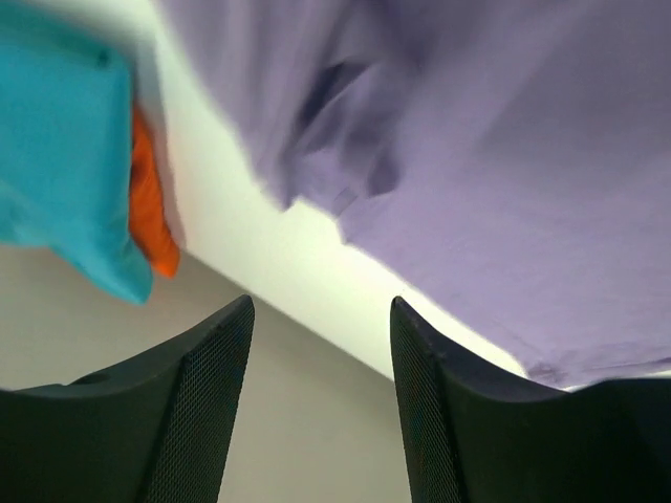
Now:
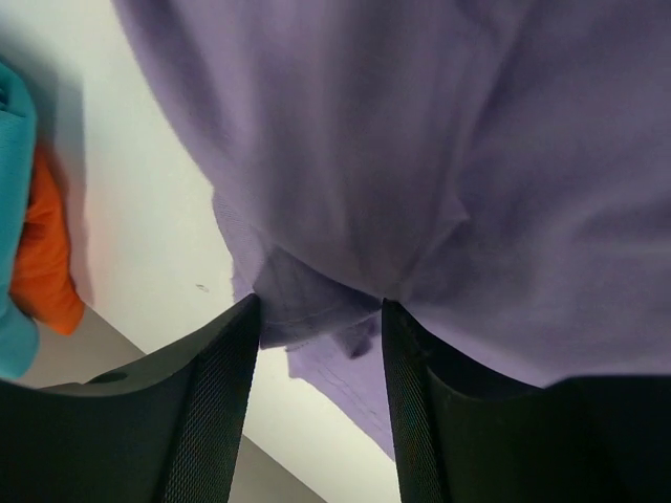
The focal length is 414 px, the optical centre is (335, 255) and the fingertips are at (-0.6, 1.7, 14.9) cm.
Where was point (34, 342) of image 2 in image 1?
[149, 274]
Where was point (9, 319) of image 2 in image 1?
[130, 247]
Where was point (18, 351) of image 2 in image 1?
[139, 278]
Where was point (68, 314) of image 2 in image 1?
[169, 256]
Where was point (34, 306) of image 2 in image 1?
[145, 243]
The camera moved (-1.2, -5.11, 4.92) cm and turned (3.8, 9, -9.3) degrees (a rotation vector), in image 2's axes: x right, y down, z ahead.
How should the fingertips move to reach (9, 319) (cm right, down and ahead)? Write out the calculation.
In image 1: (130, 247)
Lens distortion: small
With the camera's turn undone = (130, 247) rotated by (-3.8, -9, 9.3) degrees = (44, 233)
Parallax in y = 233 − 319 = -86 px
Pixels from centre = 233 − 255 = -22 px
Depth = (focal length × move down − pixels from centre × move ahead) ÷ parallax = (414 × (-5.11) − (-22) × 4.92) ÷ (-86) = (-2115.54 − (-108.24)) ÷ (-86) = -2007.3 ÷ (-86) = 23.3 cm
Right of the camera ≈ -18.6 cm
Down from the camera ≈ 3.7 cm
From the fingertips = (right, down, depth) − fingertips = (-18.6, 3.7, 23.3) − (-0.6, 1.7, 14.9) = (-18.0, 2.0, 8.4) cm
Would the fingertips close on that exact spot? no
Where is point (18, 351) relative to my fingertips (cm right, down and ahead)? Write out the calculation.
In image 1: (139, 278)
Lens distortion: small
With the camera's turn undone = (139, 278) rotated by (-3.8, -9, 9.3) degrees = (48, 268)
Parallax in y = 268 − 351 = -83 px
Pixels from centre = 268 − 255 = 13 px
Depth = (focal length × move down − pixels from centre × move ahead) ÷ parallax = (414 × (-5.11) − 13 × 4.92) ÷ (-83) = (-2115.54 − 63.96) ÷ (-83) = -2179.5 ÷ (-83) = 26.3 cm
Right of the camera ≈ -20.5 cm
Down from the camera ≈ 6.2 cm
From the fingertips = (right, down, depth) − fingertips = (-20.5, 6.2, 26.3) − (-0.6, 1.7, 14.9) = (-19.9, 4.5, 11.4) cm
Would the fingertips close on that exact spot? no
